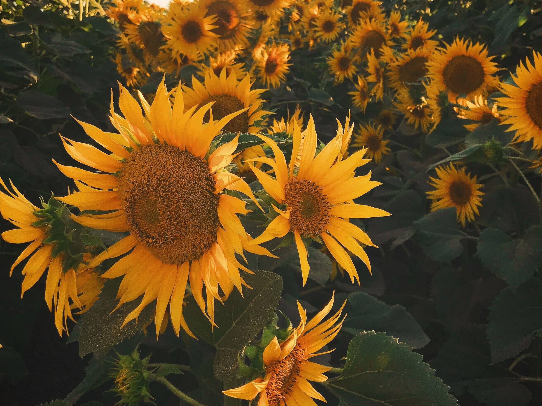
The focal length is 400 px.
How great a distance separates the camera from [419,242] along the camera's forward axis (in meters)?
1.88

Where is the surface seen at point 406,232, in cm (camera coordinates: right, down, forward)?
(57, 12, 167)

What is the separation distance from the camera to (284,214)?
1.93 feet

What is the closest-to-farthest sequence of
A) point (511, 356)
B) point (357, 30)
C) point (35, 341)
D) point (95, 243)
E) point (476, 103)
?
point (95, 243) < point (511, 356) < point (476, 103) < point (35, 341) < point (357, 30)

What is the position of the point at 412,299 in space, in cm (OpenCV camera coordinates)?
(67, 45, 187)

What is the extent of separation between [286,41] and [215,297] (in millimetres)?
2132

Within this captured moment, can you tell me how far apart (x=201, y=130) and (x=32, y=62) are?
157 centimetres

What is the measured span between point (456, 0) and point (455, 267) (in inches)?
88.3

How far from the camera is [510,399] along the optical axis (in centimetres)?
131

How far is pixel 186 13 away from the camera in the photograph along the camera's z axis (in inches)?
65.3

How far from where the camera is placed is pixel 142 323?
67 centimetres

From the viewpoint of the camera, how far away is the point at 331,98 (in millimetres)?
2258

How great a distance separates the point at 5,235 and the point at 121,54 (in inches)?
81.8

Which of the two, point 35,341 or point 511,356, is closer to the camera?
point 511,356

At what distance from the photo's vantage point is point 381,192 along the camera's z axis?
6.52 feet

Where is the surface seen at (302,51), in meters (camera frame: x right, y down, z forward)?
(0.25, -1.20, 3.14)

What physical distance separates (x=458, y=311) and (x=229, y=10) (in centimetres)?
161

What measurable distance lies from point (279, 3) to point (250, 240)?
1.71 m

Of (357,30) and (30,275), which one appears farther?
(357,30)

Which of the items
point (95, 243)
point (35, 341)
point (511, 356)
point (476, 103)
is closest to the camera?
point (95, 243)

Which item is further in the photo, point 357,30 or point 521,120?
point 357,30

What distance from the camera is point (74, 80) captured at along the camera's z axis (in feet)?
6.48

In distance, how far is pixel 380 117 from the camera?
2.40 m
